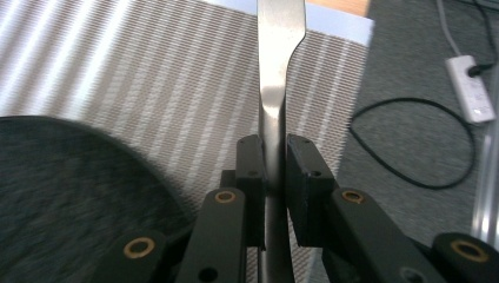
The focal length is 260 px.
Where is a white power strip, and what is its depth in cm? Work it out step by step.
Location: (468, 85)
Edges: (457, 94), (483, 84)
Apparent size = sqrt((483 - 457)^2 + (94 - 84)^2) = 28 px
True size ≈ 9.6 cm
Distance = focal length * true size / apparent size = 260 * 9.6 / 28 = 89.1 cm
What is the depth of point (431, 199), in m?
0.836
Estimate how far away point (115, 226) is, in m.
0.128
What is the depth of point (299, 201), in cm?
7.8
